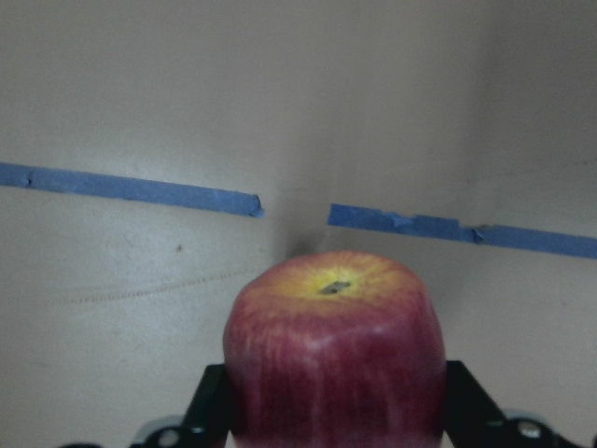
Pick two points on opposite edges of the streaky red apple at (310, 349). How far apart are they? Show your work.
Real span ≈ 7.2 cm
Endpoints: (224, 349), (443, 349)
Span in the image = 443 - 224 = 219 px
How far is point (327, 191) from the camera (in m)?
0.19
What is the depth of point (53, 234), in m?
0.19
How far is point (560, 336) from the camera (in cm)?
20.9
